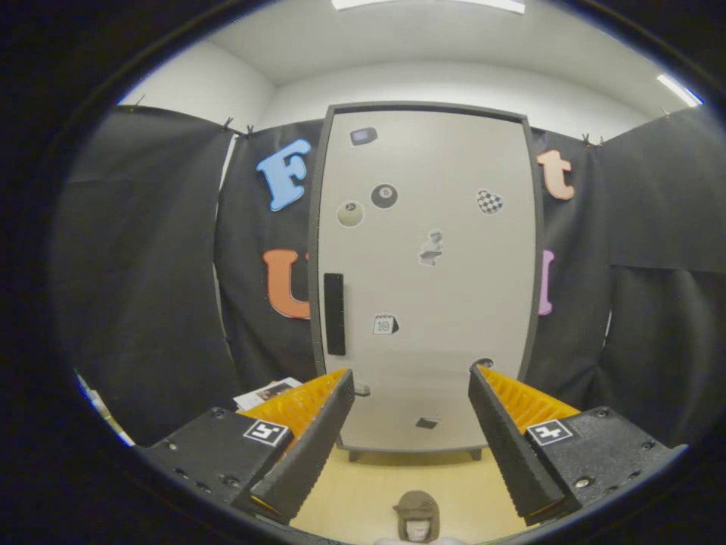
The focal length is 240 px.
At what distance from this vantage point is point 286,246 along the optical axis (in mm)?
1053

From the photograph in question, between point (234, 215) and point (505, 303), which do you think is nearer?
point (505, 303)

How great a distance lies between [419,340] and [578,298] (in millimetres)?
853

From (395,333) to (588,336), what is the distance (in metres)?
0.905

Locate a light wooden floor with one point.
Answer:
(399,477)

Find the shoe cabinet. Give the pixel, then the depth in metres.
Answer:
[430, 279], 0.378 metres

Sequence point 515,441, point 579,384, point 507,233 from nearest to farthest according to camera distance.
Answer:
point 515,441, point 507,233, point 579,384

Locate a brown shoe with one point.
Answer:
(417, 512)

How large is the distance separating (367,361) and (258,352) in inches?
37.06

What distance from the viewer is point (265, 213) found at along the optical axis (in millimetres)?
1087

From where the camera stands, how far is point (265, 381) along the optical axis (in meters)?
1.105

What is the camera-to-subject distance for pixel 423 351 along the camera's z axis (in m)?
0.388

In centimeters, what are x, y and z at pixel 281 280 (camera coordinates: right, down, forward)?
(-37.2, 4.0, 106.4)

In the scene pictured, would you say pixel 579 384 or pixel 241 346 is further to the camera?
pixel 241 346

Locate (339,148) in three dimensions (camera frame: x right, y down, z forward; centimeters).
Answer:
(-5.3, -25.8, 39.2)

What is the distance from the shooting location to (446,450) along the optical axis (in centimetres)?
39.4

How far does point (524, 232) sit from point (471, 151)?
0.190 meters

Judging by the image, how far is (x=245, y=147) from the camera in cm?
111.5

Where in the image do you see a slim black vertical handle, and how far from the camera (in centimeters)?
(334,315), 40.7 centimeters

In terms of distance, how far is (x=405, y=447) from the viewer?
41.0 centimetres

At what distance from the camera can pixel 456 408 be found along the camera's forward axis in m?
0.383
